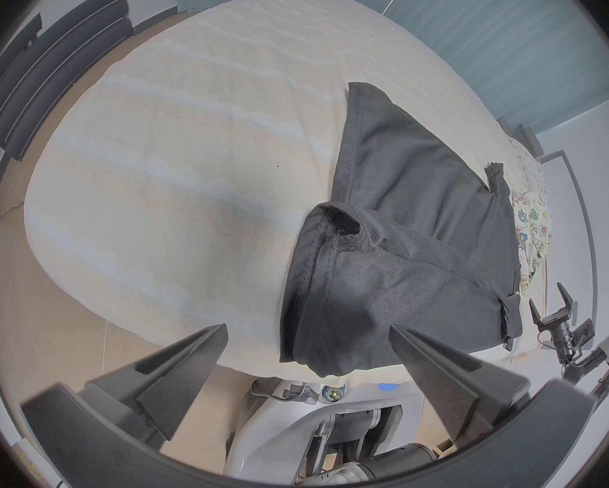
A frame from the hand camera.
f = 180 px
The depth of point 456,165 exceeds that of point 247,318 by 10.3 centimetres.
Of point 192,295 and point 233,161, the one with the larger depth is point 233,161.
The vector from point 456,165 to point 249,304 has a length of 33.3 centimetres.
